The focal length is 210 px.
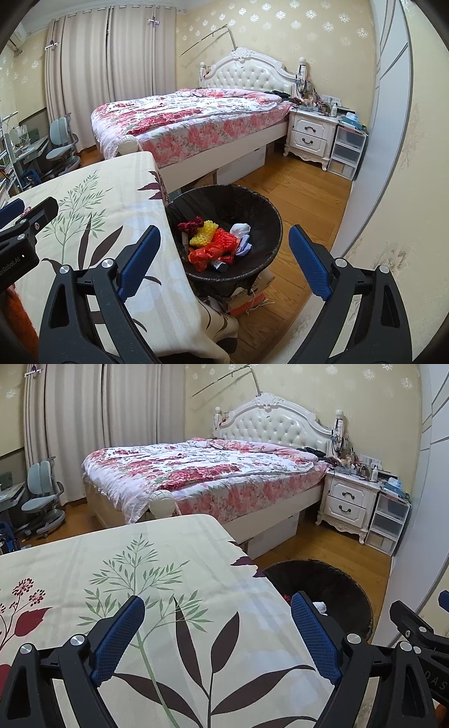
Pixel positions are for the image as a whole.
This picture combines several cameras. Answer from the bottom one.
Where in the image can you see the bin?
(346, 584)

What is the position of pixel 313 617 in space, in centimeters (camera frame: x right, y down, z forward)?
(4.3, 3.4, 9.0)

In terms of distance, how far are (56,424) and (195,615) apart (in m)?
2.97

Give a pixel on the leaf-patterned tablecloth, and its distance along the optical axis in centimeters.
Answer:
(112, 578), 30.8 centimeters

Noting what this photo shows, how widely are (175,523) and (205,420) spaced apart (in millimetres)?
3204

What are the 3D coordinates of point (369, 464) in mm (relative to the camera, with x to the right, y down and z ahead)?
(1513, -828, 1659)

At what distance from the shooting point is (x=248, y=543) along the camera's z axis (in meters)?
1.31

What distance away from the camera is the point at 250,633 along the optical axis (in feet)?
0.80

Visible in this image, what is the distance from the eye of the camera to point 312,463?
1532 millimetres

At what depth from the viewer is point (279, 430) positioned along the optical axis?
2161 mm

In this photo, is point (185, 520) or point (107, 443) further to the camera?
point (107, 443)

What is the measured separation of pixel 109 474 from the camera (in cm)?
103.6

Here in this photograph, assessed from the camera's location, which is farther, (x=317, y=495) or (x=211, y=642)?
(x=317, y=495)

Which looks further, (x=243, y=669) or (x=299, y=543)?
(x=299, y=543)

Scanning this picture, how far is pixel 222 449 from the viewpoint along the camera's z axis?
1.96 metres

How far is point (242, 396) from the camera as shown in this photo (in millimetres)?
2371

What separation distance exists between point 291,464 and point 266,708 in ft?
4.98

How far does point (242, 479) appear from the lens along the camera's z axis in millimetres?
985

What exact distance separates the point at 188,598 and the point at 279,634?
5.32 inches
